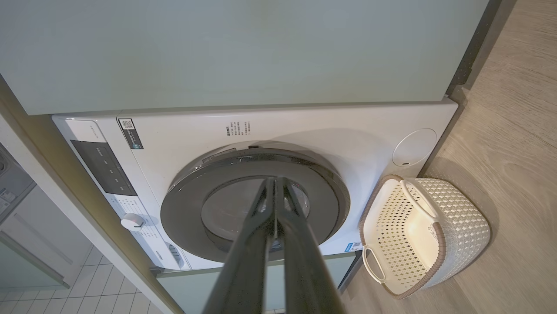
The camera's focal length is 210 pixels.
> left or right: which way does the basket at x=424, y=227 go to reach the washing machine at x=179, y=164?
left
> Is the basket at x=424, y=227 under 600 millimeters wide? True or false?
true
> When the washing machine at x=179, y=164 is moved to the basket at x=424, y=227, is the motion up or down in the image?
down
